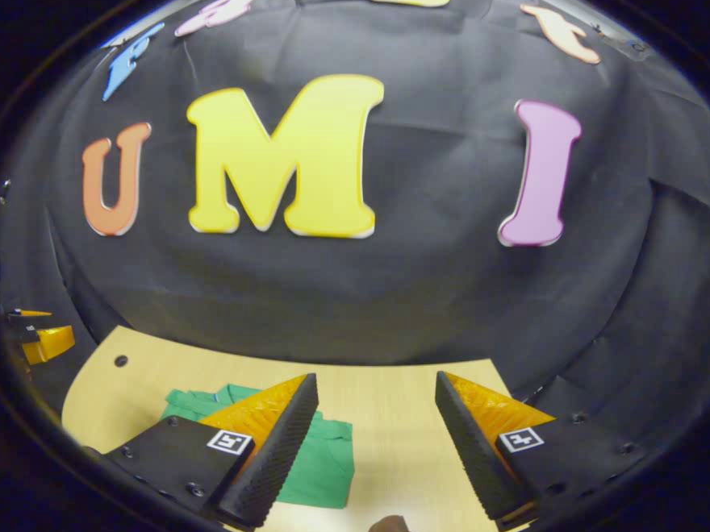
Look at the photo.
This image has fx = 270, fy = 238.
**Distance of pixel x=298, y=217 from the lens? (in cm) Answer in JSON.**
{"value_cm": 42}

**Which is farther from the spot the photo was taken from, pixel x=255, y=209 or pixel x=158, y=319? Answer in JSON.**
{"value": "pixel x=158, y=319"}

**I need the actual distance from pixel x=158, y=319 to pixel x=201, y=115, not the on-screen one. (in cm) Answer in JSON.**
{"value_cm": 56}

**What's the depth to pixel x=296, y=109? (in cm) Answer in JSON.**
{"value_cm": 34}

**Say the depth of pixel x=468, y=432. (in cm) Answer in JSON.**
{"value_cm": 7}

